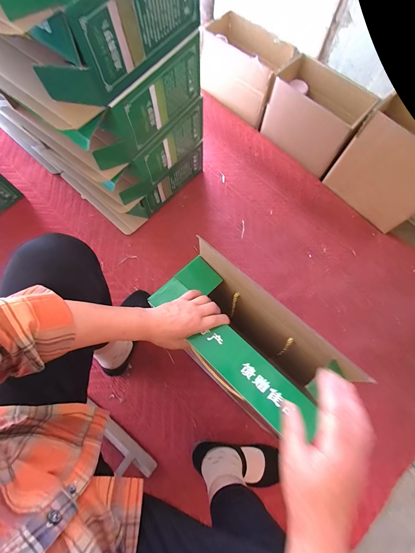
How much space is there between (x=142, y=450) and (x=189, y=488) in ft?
0.464

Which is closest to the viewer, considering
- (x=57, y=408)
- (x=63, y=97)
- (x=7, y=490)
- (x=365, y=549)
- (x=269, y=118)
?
(x=7, y=490)

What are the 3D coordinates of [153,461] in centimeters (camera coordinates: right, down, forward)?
(-13.4, 45.9, 63.0)

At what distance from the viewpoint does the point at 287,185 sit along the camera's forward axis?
86.7cm

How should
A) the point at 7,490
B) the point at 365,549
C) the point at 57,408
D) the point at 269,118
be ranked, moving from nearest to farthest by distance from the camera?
the point at 7,490
the point at 57,408
the point at 365,549
the point at 269,118

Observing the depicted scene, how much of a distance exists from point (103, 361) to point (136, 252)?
355 millimetres

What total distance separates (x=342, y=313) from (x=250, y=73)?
2.601 ft

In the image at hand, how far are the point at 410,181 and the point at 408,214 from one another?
95 mm

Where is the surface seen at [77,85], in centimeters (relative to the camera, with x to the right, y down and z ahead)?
(-20.9, -30.5, 40.6)

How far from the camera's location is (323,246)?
0.828m

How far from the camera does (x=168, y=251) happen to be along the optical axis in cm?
82.1

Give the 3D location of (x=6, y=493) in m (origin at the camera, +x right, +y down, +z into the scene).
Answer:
(-0.184, 0.199, 0.232)

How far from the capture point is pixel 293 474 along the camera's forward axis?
0.256 m

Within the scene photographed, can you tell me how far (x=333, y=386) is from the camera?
0.277m

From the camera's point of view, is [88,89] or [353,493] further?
[88,89]

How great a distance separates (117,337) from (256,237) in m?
0.602

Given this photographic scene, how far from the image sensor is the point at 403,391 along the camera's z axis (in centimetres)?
71.3

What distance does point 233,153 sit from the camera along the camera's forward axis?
918 mm

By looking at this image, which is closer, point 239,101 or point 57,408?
point 57,408

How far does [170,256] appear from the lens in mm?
820

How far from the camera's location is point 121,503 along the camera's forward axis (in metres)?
0.350

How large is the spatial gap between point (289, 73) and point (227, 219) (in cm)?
48.7

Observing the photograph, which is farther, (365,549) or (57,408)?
(365,549)
